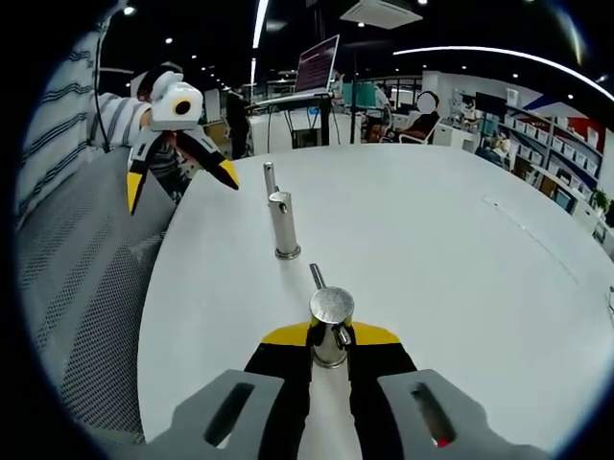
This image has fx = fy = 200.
Straight-line distance, the point at (x=467, y=243) to the short silver metal pin near (x=331, y=307): 8.9 in.
Out of the short silver metal pin near (x=331, y=307) and the point at (x=400, y=86), closest to the camera is the short silver metal pin near (x=331, y=307).
The estimated distance from the point at (x=452, y=99) to the point at (x=400, y=86) is 61.2 in.
The distance between the lens and the point at (x=452, y=99) is 141.6 in.
The point at (x=184, y=98) lies at a distance from the point at (x=188, y=380) of about 11.8 in.
